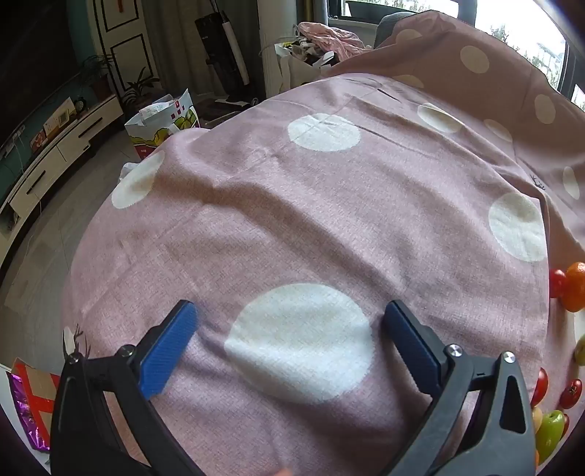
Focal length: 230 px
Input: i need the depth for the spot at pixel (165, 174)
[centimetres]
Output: That's 15.4cm.
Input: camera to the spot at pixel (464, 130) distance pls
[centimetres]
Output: 19.0cm.
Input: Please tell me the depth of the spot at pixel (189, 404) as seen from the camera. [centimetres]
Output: The depth is 7.4cm.
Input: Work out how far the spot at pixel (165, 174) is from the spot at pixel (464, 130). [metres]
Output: Best guess: 0.325m.
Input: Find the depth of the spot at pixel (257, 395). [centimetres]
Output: 7.9cm or so.
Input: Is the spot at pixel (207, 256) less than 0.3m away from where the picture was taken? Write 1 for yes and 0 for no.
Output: 1
